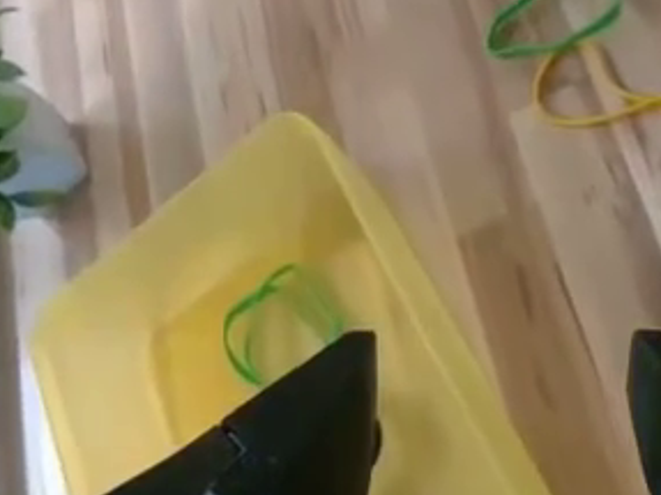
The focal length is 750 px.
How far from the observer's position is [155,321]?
436 mm

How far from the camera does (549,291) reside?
0.33 m

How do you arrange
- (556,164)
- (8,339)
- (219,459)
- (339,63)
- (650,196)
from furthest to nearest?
(8,339) → (339,63) → (556,164) → (650,196) → (219,459)

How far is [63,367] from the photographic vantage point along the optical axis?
1.329 ft

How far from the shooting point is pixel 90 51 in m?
0.54

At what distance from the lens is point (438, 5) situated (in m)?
0.40

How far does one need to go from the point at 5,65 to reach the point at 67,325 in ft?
0.47

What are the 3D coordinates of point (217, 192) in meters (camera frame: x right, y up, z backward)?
(-0.053, 0.027, -0.377)

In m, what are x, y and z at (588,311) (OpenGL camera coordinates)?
(0.114, -0.028, -0.316)

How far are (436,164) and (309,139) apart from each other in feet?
0.22

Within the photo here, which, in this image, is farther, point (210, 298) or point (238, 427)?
point (210, 298)

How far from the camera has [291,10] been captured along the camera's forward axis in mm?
453

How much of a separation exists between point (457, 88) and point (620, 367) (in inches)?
6.44

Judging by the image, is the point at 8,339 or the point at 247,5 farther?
the point at 8,339

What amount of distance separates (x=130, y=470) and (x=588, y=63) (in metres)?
0.30

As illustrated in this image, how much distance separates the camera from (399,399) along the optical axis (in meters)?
0.35

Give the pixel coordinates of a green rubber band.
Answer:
(279,318)

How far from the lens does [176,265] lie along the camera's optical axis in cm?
41.2
